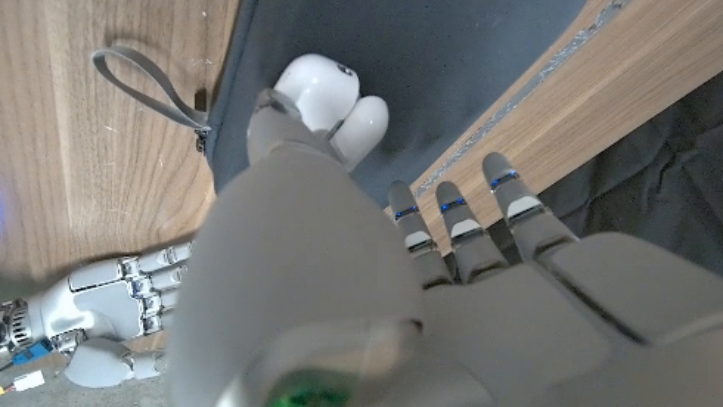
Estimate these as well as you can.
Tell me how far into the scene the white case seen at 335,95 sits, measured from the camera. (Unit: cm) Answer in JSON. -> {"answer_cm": 14.7}
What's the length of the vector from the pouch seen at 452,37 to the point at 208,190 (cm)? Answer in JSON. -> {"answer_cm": 27.1}
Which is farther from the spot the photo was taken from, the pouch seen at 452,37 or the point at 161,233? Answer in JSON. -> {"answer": "point at 161,233"}
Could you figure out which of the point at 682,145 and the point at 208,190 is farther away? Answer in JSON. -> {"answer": "point at 682,145"}
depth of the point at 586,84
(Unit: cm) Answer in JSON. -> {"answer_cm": 34.9}
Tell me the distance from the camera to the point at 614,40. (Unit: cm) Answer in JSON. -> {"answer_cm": 30.4}
